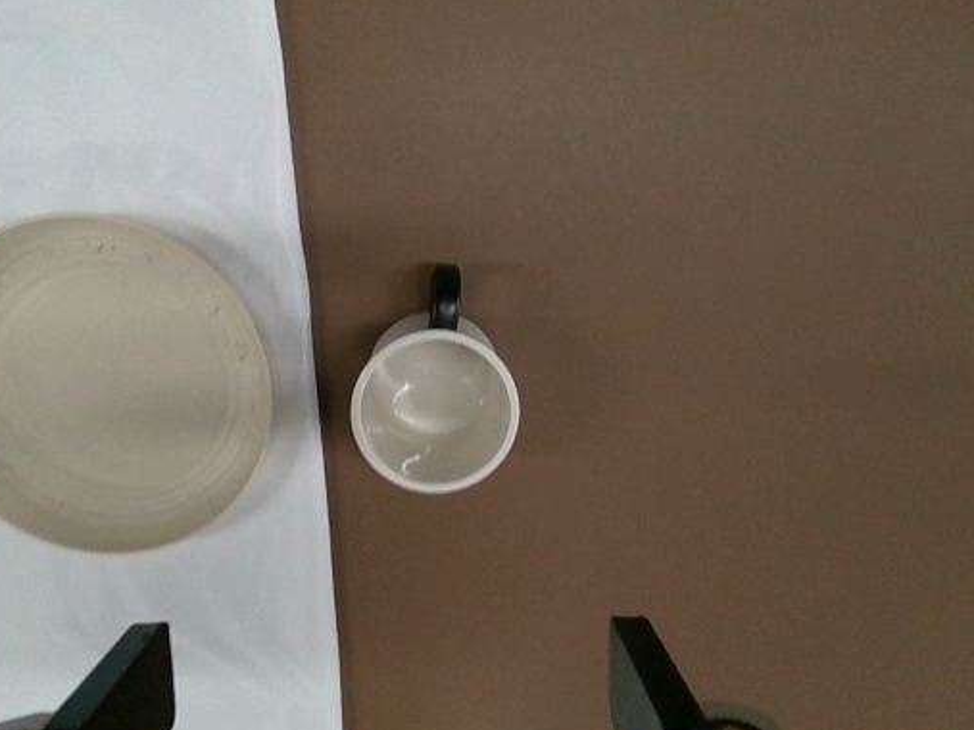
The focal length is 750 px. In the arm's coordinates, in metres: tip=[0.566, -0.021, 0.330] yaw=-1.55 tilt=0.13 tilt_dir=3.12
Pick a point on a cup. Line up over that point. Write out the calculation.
Cup: pixel (433, 402)
Where the gripper would land: (420, 337)
Gap right in the picture ≈ 0.007 m
Gap up in the picture ≈ -0.052 m
Picture right, in the arm's axes = (cos(yaw), sin(yaw)) = (cos(-1.55), sin(-1.55)) = (0.021, -1.000)
Picture up, in the arm's axes = (-sin(yaw), cos(yaw)) = (1.000, 0.021)
Move = gap right · picture right + gap up · picture up = 0.007 · (0.021, -1.000) + (-0.052) · (1.000, 0.021) = (-0.052, -0.008) m
New position = tip + move = (0.566, -0.021) + (-0.052, -0.008) = (0.514, -0.029) m
Length of the move = √((-0.052)² + (-0.008)²) = 0.053 m
Lined up to begin with (within 0.02 m)? 0.053 ≥ 0.02, so no
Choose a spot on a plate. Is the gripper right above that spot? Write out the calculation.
Plate: pixel (93, 373)
Where the gripper would land: (420, 337)
Gap right in the picture ≈ -0.219 m
Gap up in the picture ≈ -0.027 m
Picture right, in the arm's axes = (cos(yaw), sin(yaw)) = (cos(-1.55), sin(-1.55)) = (0.021, -1.000)
Picture up, in the arm's axes = (-sin(yaw), cos(yaw)) = (1.000, 0.021)
Move = gap right · picture right + gap up · picture up = -0.219 · (0.021, -1.000) + (-0.027) · (1.000, 0.021) = (-0.032, 0.218) m
New position = tip + move = (0.566, -0.021) + (-0.032, 0.218) = (0.534, 0.197) m
Length of the move = √((-0.032)² + 0.218²) = 0.220 m
Lined up (within 0.02 m)? 0.220 ≥ 0.02, so no
